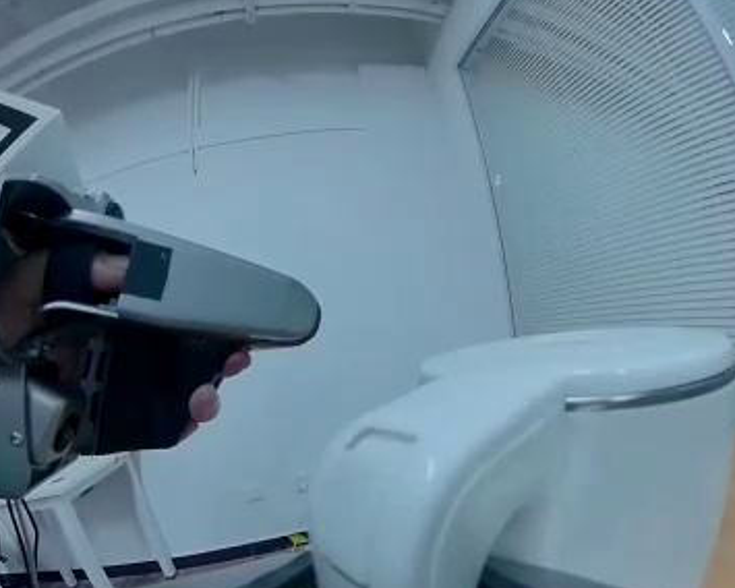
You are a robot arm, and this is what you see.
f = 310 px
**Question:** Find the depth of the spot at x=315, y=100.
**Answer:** It's 1.69 m away.

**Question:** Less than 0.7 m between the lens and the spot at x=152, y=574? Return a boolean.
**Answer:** false

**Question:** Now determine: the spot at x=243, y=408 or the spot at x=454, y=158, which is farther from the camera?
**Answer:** It's the spot at x=454, y=158.

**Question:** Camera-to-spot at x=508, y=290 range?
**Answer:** Somewhere near 1.37 m.

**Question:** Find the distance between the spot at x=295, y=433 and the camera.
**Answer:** The spot at x=295, y=433 sits about 1.33 m away.

